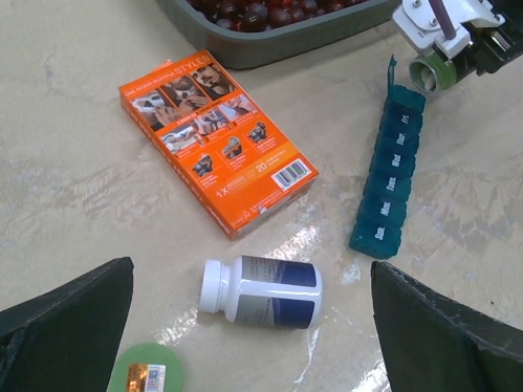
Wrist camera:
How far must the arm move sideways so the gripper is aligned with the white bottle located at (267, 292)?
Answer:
0.5 centimeters right
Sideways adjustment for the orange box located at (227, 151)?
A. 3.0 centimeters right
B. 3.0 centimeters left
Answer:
B.
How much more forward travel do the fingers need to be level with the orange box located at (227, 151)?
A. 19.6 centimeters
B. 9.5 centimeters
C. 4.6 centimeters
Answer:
A.
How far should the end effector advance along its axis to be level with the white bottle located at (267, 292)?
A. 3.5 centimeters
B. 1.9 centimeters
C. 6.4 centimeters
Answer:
C.
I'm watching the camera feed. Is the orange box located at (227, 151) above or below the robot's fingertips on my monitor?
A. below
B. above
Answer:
B.
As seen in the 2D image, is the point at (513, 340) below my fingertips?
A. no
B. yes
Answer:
B.
